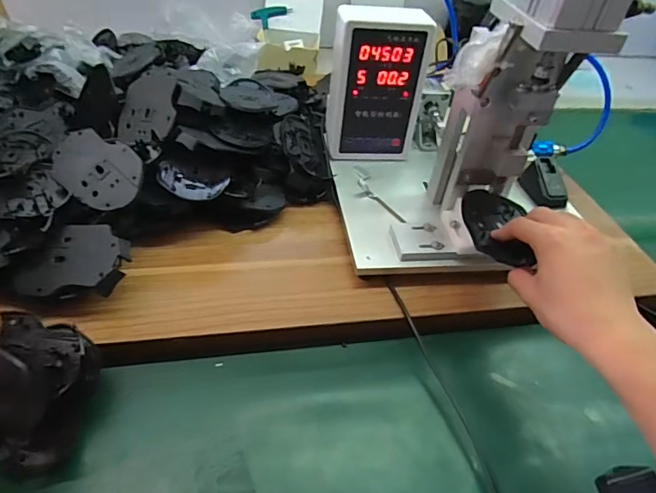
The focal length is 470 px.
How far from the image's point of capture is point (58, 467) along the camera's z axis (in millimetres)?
359

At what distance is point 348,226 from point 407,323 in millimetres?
130

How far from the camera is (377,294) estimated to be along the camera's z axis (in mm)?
493

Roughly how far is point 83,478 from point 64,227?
23.0 cm

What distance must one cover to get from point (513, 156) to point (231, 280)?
0.32 m

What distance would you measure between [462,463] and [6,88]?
0.74m

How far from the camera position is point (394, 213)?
0.55m

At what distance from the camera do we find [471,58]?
1.364 feet

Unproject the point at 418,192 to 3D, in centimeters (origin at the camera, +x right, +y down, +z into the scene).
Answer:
(11.4, -6.7, 58.6)

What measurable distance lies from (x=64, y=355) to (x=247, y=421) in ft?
0.53

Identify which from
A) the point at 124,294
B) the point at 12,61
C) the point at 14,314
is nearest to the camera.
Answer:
the point at 14,314

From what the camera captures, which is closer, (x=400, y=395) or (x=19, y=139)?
(x=400, y=395)

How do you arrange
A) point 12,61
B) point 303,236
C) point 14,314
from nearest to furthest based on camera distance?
1. point 14,314
2. point 303,236
3. point 12,61

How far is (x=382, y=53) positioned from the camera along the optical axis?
54.3 cm

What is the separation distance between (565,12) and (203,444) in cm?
44.1

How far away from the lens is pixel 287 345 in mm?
467

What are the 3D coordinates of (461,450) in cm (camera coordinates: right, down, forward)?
(11.6, 17.7, 40.6)

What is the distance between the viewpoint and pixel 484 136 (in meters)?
0.47

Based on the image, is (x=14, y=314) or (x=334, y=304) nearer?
(x=14, y=314)

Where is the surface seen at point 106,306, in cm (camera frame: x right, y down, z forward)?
(-21.0, 5.7, 44.1)

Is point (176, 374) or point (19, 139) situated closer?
point (176, 374)

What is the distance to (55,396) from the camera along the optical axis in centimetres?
35.4

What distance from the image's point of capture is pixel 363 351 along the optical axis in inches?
18.22
